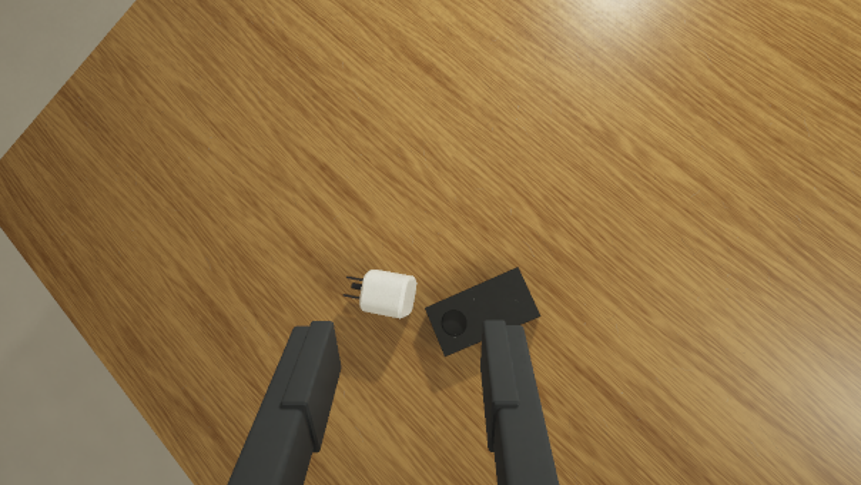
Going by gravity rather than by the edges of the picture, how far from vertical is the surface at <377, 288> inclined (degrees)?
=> 87 degrees
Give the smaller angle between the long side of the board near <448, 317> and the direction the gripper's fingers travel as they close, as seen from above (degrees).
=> 23 degrees
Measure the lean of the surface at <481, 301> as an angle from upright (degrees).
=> 90 degrees
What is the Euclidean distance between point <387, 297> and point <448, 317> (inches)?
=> 2 inches
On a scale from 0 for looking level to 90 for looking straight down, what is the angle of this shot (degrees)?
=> 77 degrees
